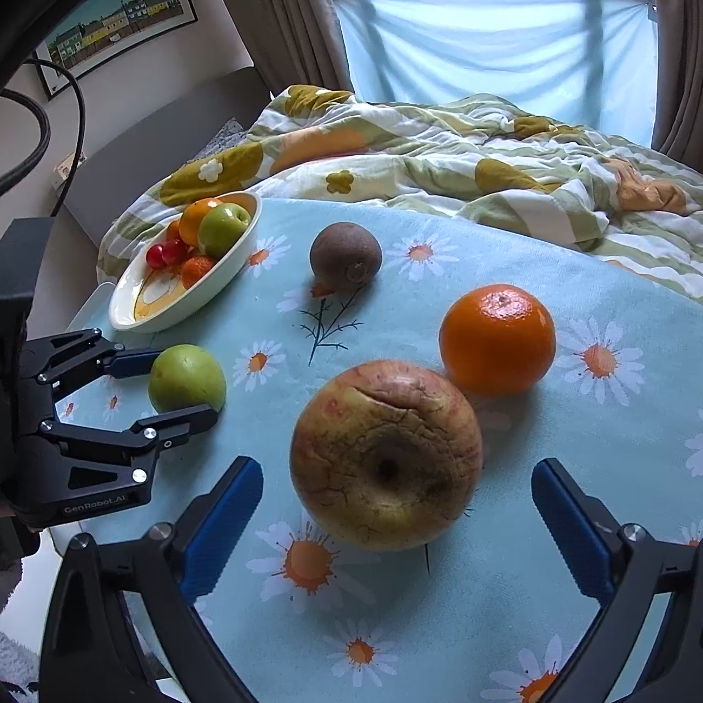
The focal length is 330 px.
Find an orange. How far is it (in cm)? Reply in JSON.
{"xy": [497, 335], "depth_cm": 13.9}
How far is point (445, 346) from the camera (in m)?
0.157
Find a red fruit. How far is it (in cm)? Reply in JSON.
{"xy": [154, 259], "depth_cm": 29.4}
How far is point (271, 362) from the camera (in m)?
0.207
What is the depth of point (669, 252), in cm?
42.9
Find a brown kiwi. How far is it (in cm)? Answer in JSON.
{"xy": [344, 252], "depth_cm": 20.4}
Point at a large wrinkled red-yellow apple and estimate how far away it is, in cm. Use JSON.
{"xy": [386, 445], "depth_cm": 9.9}
